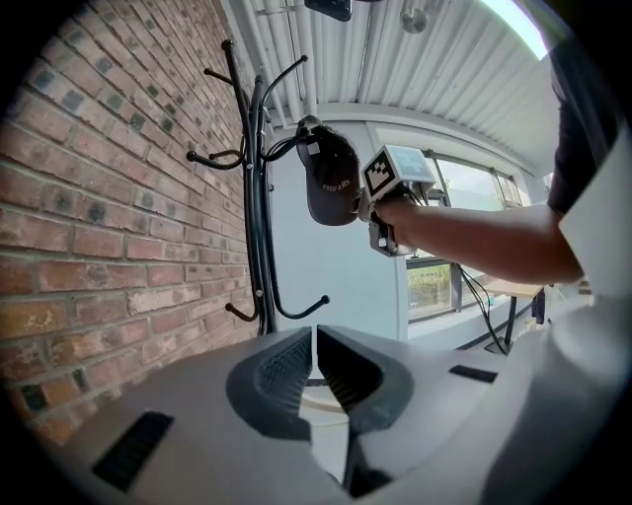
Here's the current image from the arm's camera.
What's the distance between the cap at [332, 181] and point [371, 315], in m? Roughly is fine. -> Roughly 1.2 metres
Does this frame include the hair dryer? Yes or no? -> No
